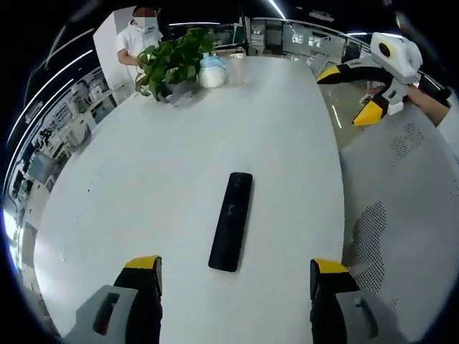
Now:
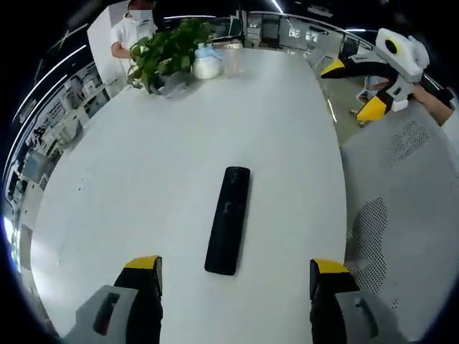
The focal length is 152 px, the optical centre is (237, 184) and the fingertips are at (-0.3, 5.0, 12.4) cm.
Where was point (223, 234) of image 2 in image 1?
[227, 234]
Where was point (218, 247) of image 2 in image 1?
[221, 246]
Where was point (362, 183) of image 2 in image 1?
[360, 187]
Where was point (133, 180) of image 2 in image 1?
[140, 185]
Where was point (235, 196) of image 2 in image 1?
[238, 199]
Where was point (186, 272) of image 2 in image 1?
[189, 269]
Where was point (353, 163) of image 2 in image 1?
[352, 168]
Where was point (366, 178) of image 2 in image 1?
[364, 183]
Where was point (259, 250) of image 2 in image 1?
[260, 250]
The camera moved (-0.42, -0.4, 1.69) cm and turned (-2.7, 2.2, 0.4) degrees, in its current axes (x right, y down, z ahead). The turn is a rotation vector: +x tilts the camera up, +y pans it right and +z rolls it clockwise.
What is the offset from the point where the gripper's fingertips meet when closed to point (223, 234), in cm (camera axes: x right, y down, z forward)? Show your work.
In image 1: (227, 234)
Lens distortion: small
Without the rotation = (227, 234) rotated by (2.7, -2.2, -0.4) degrees = (222, 226)
Shift in y = 226 − 234 = -8 px, too small to triangulate
Depth by eye ≈ 17.5 cm
Right of the camera ≈ -1.7 cm
Down from the camera ≈ 6.0 cm
From the fingertips = (right, down, depth) − fingertips = (-1.7, 6.0, 17.5) − (-0.3, 5.0, 12.4) = (-1.4, 1.0, 5.1) cm
Between the fingers? no
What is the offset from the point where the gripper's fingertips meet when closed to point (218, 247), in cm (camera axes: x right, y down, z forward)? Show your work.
In image 1: (221, 246)
Lens distortion: small
Without the rotation = (221, 246) rotated by (2.7, -2.2, -0.4) degrees = (216, 238)
Shift in y = 238 − 247 = -9 px, too small to triangulate
Depth by eye ≈ 16.6 cm
Right of the camera ≈ -2.3 cm
Down from the camera ≈ 7.4 cm
From the fingertips = (right, down, depth) − fingertips = (-2.3, 7.4, 16.6) − (-0.3, 5.0, 12.4) = (-2.0, 2.4, 4.2) cm
Between the fingers? no
